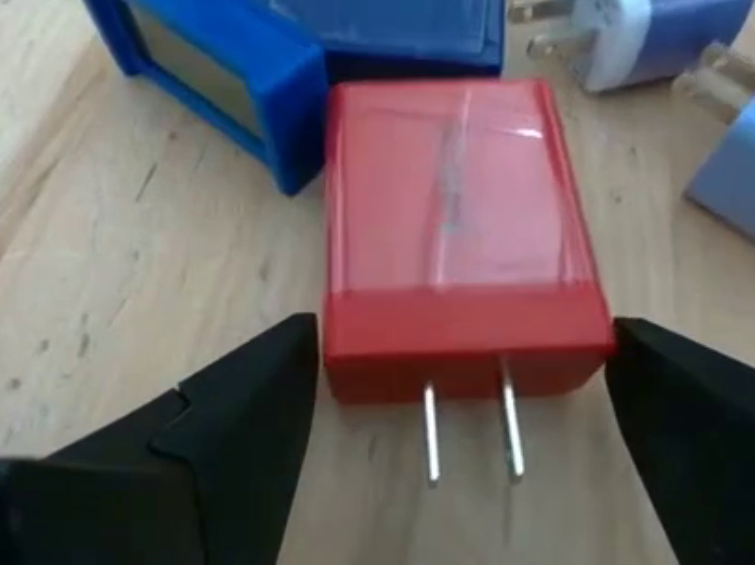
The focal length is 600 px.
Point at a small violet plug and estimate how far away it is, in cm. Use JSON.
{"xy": [642, 8], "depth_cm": 12.8}
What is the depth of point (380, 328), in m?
0.09
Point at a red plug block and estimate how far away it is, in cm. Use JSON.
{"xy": [465, 240], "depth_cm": 9.9}
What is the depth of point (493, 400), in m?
0.11
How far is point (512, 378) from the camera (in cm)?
10.0
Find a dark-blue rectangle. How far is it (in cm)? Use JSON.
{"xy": [384, 8], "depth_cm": 14.0}
